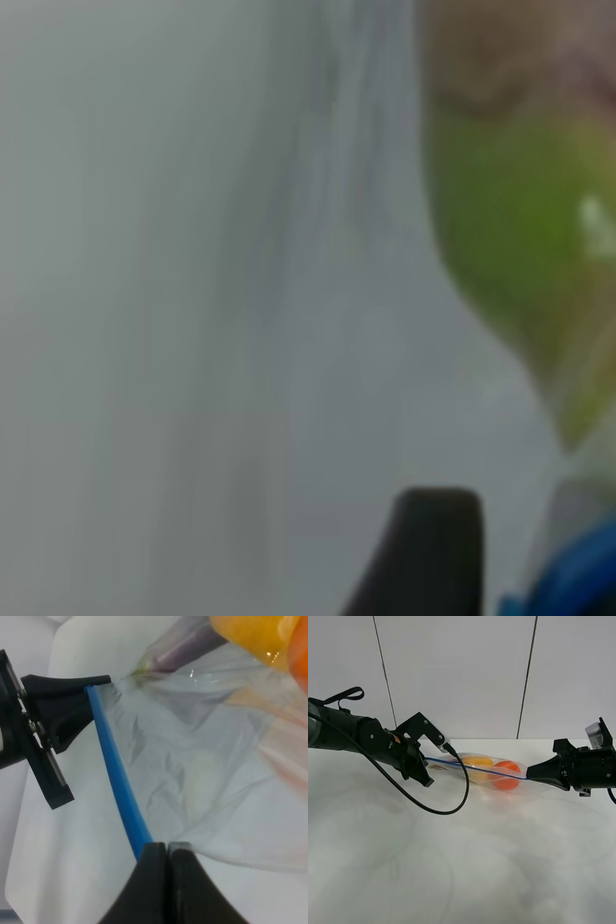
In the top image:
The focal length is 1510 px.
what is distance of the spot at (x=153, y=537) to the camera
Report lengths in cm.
22.4
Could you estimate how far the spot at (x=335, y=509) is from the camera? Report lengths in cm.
21.8
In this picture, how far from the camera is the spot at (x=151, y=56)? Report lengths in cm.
24.3
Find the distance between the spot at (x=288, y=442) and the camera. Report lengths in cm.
22.3
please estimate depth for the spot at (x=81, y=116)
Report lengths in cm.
24.4
